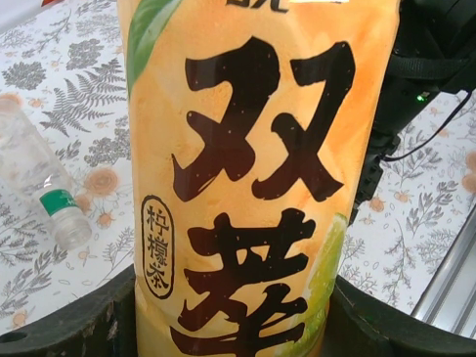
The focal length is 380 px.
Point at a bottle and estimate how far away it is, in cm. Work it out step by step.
Location: (20, 153)
Endpoints: (10, 189), (56, 158)
Apparent span = sqrt((56 - 10)^2 + (189 - 158)^2) = 55 px
Physical span: about 6.3 cm
Distance from the camera = focal length * physical span / apparent span = 380 * 6.3 / 55 = 43.5 cm
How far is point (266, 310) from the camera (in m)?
0.084
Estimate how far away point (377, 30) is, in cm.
7.0
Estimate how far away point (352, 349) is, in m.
0.088
